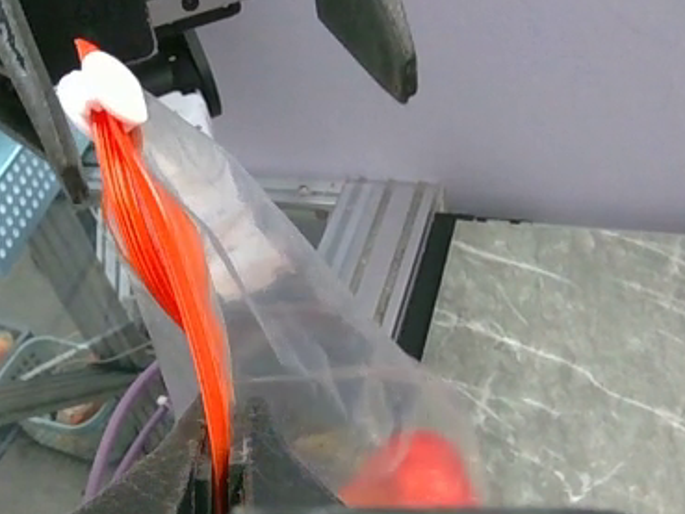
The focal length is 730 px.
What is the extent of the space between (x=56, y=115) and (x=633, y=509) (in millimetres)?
433

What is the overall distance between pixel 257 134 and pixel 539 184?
27.2 cm

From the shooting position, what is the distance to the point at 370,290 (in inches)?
24.81

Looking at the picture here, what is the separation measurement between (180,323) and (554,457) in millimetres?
431

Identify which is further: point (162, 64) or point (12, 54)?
point (162, 64)

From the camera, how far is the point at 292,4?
629 mm

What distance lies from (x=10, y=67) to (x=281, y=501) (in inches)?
5.39

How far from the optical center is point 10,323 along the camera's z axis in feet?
2.963

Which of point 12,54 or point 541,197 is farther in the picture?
point 541,197

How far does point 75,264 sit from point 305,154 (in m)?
0.423

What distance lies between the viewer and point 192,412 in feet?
0.409

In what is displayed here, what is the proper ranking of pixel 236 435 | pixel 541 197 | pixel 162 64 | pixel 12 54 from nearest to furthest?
pixel 236 435, pixel 12 54, pixel 162 64, pixel 541 197

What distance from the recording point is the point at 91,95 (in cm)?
13.1

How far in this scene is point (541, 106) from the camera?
62.7cm

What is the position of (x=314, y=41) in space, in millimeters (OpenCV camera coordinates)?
(-26, -185, 647)

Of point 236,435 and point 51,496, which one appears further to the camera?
point 51,496

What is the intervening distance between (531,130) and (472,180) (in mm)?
76

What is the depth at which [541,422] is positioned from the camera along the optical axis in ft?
1.711

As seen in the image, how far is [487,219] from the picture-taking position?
0.683m

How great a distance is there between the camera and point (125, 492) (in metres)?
0.087

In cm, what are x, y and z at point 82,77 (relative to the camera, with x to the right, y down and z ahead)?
(-4.8, -3.3, 13.3)

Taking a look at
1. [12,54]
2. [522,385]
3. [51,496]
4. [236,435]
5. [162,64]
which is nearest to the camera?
[236,435]

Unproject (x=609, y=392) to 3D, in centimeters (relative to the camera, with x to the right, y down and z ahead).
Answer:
(18.8, 9.7, 53.3)
